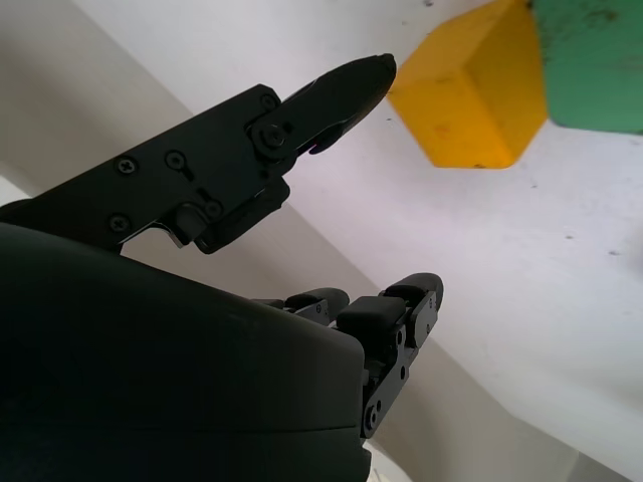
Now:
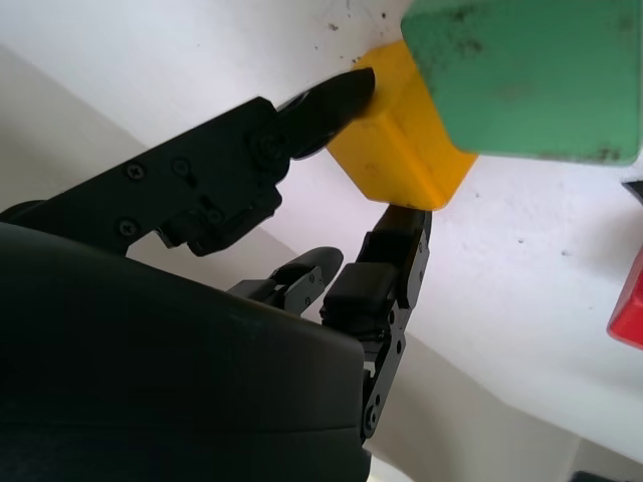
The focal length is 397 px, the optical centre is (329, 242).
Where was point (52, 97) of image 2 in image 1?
[107, 54]
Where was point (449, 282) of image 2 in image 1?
[479, 276]
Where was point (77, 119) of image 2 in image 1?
[128, 78]
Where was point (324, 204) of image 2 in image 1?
[366, 185]
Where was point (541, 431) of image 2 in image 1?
[538, 441]
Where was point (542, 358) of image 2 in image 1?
[558, 364]
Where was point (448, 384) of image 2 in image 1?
[452, 383]
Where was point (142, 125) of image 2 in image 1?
[193, 89]
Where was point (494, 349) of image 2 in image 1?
[509, 351]
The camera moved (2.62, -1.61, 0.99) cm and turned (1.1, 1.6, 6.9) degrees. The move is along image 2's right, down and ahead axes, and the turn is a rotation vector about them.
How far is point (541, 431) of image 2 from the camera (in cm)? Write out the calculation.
Match in image 1: (538, 441)
Lens distortion: small
Corrected for the turn = (538, 441) rotated by (-1.1, -1.6, -6.9) degrees = (548, 422)
Parallax in y = 422 - 431 = -9 px, too small to triangulate
Depth by eye: about 93.3 cm
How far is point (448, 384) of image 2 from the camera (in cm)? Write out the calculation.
Match in image 1: (452, 383)
Lens distortion: small
Corrected for the turn = (452, 383) rotated by (-1.1, -1.6, -6.9) degrees = (457, 375)
Parallax in x = 457 - 448 = 9 px, too small to triangulate
Depth by eye: about 90.2 cm
